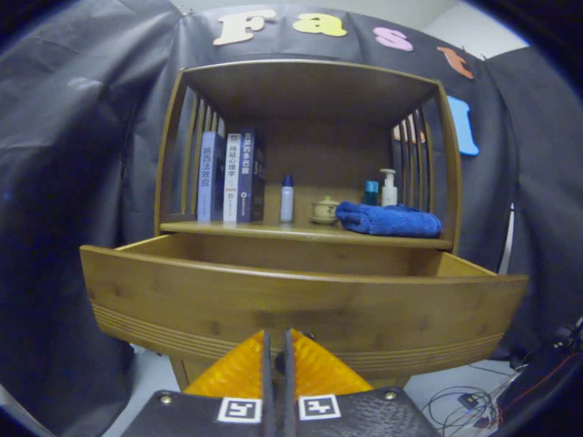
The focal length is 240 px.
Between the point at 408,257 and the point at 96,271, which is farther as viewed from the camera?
the point at 408,257

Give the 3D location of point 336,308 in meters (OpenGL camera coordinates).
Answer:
(0.036, -0.078, -0.170)

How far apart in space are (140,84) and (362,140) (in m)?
0.809

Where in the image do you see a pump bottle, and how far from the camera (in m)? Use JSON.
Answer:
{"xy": [389, 187], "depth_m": 0.626}

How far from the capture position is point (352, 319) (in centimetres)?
16.9

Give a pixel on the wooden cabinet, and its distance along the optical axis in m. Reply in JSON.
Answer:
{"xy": [308, 100], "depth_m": 0.566}

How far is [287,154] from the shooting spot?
0.721 meters

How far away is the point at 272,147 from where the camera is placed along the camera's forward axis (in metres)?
0.722

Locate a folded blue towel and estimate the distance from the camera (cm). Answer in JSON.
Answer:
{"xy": [389, 219], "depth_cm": 38.9}

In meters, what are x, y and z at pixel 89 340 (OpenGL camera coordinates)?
(-0.589, -0.391, -0.419)

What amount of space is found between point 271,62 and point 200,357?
1.819 ft

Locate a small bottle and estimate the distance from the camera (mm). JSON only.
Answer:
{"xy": [286, 199], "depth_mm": 620}

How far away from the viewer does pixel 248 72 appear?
1.379ft

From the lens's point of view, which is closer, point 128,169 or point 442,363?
point 442,363

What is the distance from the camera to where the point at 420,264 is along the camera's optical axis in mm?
402

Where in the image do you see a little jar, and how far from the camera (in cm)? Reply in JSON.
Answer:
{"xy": [325, 210], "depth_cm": 60.3}

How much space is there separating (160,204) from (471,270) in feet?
1.685

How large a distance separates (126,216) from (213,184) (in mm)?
357

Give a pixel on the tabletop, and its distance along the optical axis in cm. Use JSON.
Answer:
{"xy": [241, 229], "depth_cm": 38.8}

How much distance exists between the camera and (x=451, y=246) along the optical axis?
36.3 centimetres

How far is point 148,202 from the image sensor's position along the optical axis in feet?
2.142

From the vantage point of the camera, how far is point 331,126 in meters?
0.716

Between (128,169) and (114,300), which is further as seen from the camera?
(128,169)
